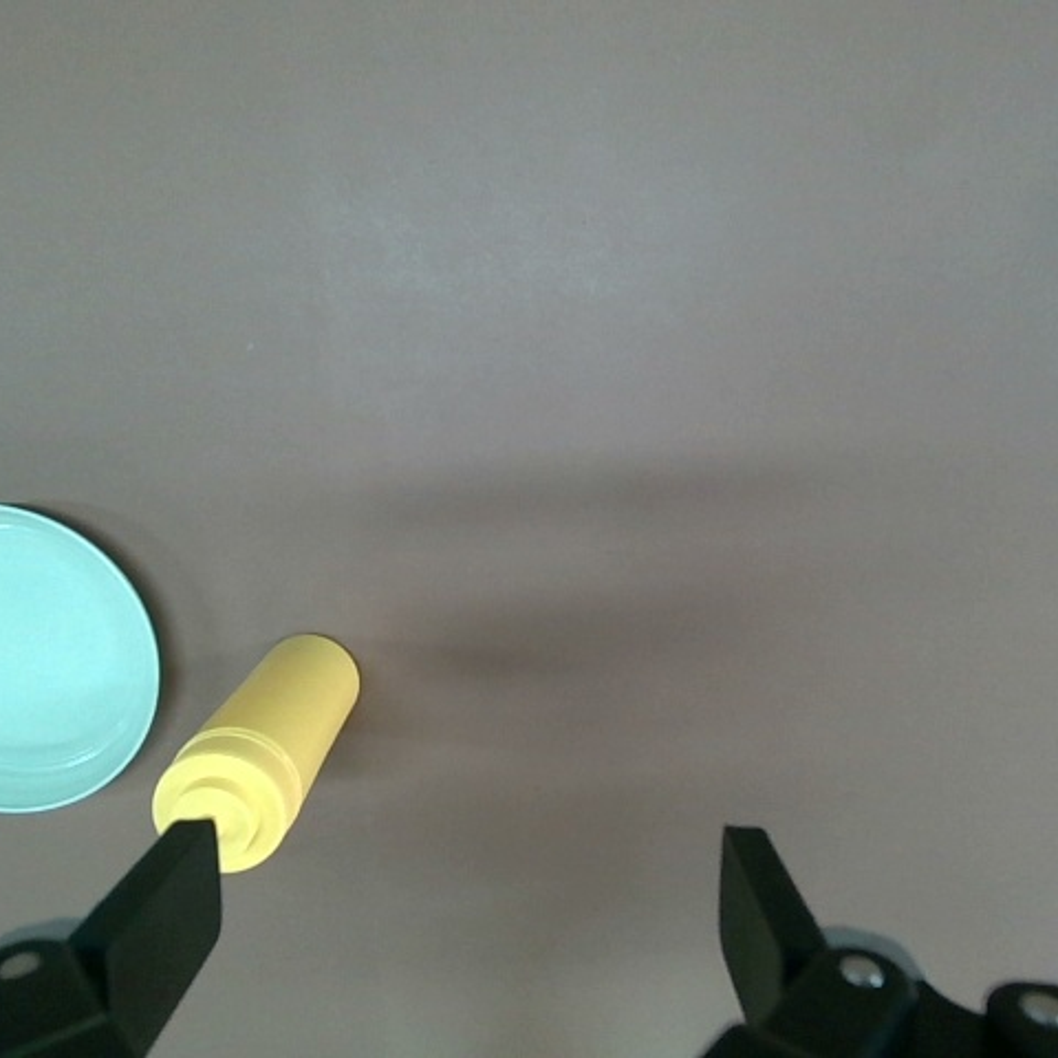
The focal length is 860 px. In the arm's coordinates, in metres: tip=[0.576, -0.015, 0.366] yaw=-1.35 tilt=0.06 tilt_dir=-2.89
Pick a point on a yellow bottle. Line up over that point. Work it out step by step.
Yellow bottle: at (247, 770)
Spot straight below the gripper: (509, 525)
Gap right in the picture ≈ -0.115 m
Gap up in the picture ≈ -0.081 m
Picture right, in the arm's axes = (cos(yaw), sin(yaw)) = (cos(-1.35), sin(-1.35)) = (0.219, -0.976)
Picture up, in the arm's axes = (-sin(yaw), cos(yaw)) = (0.976, 0.219)
Move = gap right * picture right + gap up * picture up = -0.115 * (0.219, -0.976) + (-0.081) * (0.976, 0.219) = (-0.104, 0.095) m
Target = tip + move = (0.576, -0.015) + (-0.104, 0.095) = (0.472, 0.080) m
Distance to move = sqrt((-0.104)^2 + 0.095^2) = 0.141 m
Lined up before moving (within 0.02 m)? 0.141 >= 0.02, so no
